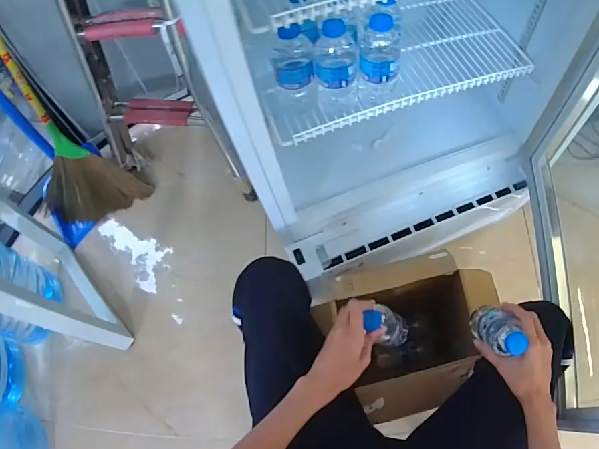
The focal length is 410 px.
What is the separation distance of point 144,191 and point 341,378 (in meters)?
1.026

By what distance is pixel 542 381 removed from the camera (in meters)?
0.463

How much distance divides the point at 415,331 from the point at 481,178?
43.4 cm

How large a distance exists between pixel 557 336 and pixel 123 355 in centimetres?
111.8

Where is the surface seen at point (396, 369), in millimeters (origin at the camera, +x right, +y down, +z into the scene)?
(242, 377, 997)

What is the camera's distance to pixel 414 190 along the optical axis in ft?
2.762

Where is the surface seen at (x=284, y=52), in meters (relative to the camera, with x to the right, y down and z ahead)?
(-0.032, -0.244, 0.552)

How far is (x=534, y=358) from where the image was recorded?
46.6 cm

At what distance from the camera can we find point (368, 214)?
840mm

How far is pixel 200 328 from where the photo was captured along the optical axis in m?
1.117

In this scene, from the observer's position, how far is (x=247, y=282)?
692 millimetres

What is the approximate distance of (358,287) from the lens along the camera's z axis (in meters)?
0.750

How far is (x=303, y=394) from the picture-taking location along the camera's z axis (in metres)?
0.516

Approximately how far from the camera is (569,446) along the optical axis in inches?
30.82

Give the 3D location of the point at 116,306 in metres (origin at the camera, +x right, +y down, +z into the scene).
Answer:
(-0.586, 0.237, 1.178)
